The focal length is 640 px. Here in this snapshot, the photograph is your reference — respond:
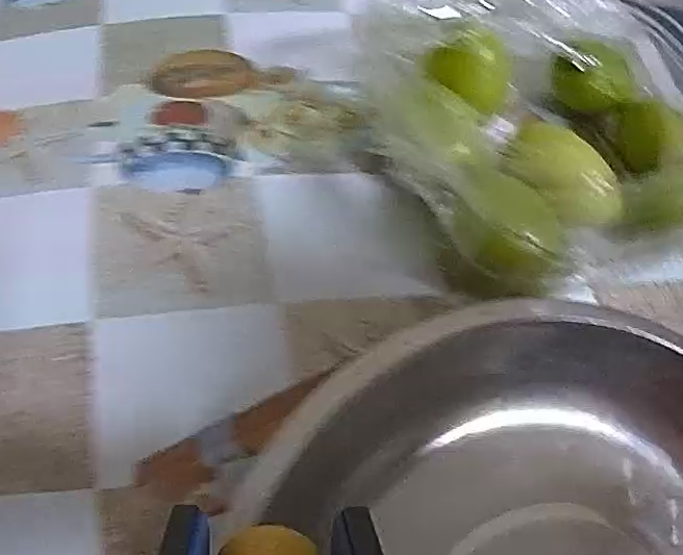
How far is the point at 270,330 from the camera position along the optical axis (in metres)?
0.223

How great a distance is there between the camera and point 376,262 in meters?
0.248

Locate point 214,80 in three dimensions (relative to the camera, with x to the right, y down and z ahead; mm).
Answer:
(-59, -96, 295)

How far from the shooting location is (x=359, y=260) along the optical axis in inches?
9.71

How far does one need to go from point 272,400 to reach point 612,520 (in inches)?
5.07

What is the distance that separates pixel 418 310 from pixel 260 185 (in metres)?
0.082

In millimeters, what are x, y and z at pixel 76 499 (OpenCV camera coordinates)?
(-82, 68, 177)

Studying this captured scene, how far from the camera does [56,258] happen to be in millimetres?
225

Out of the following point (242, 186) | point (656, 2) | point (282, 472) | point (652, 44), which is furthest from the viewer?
point (656, 2)

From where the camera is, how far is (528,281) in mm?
229

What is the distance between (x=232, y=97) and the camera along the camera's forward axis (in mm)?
289

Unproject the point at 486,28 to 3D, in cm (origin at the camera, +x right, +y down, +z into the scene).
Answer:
(6.7, -11.2, 26.8)

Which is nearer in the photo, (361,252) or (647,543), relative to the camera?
(647,543)

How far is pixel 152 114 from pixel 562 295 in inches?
7.65

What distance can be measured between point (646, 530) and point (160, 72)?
290 mm

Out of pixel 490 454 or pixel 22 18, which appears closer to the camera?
pixel 490 454

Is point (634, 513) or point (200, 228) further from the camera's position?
point (200, 228)

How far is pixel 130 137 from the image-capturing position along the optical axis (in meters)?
0.265

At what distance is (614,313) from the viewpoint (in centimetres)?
21.3

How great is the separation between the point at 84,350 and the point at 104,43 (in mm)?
181

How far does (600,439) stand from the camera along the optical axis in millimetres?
216

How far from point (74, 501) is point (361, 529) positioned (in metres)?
0.117

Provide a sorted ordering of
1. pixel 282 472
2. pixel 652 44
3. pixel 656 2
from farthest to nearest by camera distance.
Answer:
pixel 656 2 → pixel 652 44 → pixel 282 472
